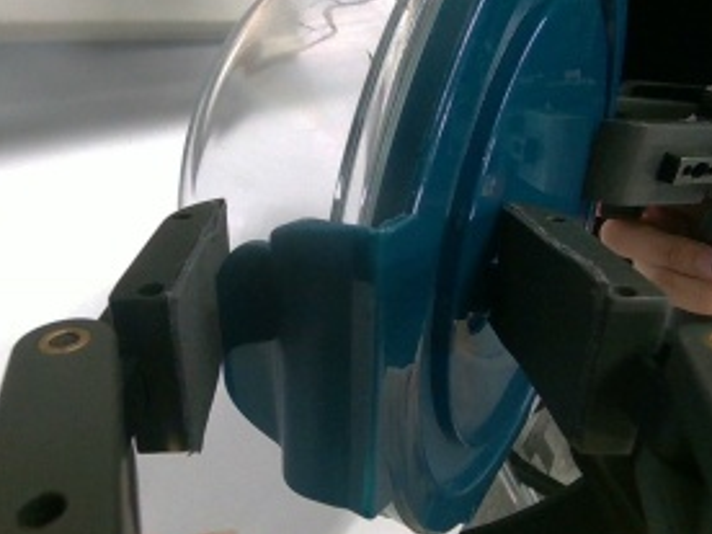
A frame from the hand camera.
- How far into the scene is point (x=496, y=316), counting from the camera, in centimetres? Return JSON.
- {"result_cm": 11.6}
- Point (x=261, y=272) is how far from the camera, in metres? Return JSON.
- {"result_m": 0.096}
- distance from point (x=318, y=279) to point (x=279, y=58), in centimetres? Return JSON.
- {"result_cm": 6.8}
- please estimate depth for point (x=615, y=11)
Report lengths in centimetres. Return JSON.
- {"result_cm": 14.9}
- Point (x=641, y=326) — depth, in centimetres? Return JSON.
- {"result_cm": 8.0}
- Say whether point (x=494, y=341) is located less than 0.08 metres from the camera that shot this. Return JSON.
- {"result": false}
